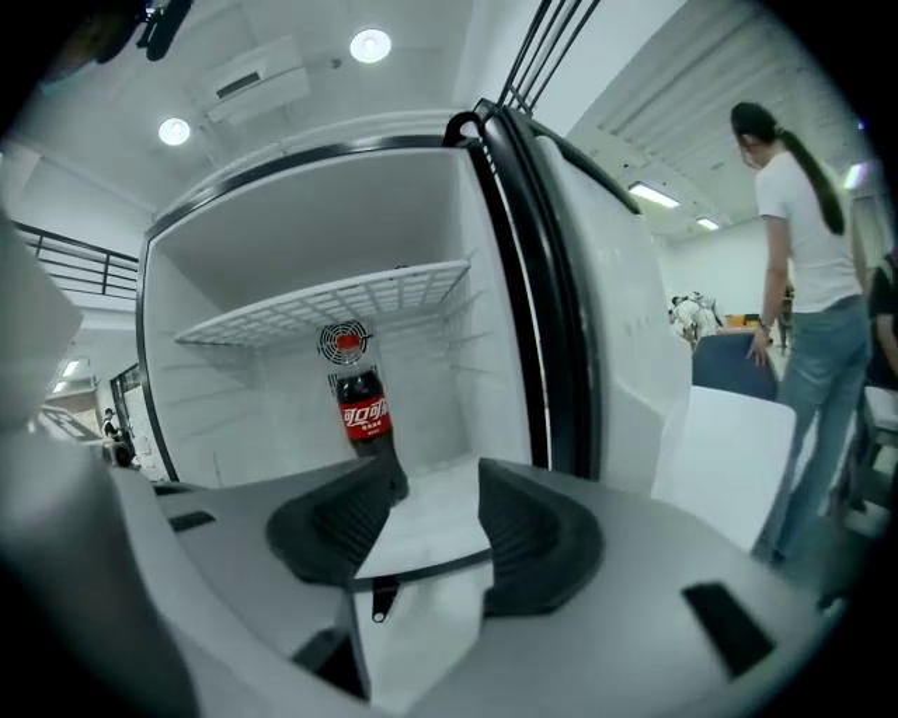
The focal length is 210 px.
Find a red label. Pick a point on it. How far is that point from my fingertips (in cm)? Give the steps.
Where the fingertips would meet: at (427, 458), depth ≈ 10.7 cm
Red label: at (366, 420), depth ≈ 24.6 cm
Ahead = object depth − fingertip depth = 24.6 − 10.7 = 13.9 cm
Right of the fingertips ≈ -8.2 cm
Down from the fingertips ≈ 2.2 cm
Distance = √(ahead² + right² + down²) = √(13.9² + (-8.2)² + 2.2²) = 16.3 cm
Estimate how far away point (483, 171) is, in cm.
16.5
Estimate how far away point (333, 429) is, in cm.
34.7
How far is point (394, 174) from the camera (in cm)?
17.8
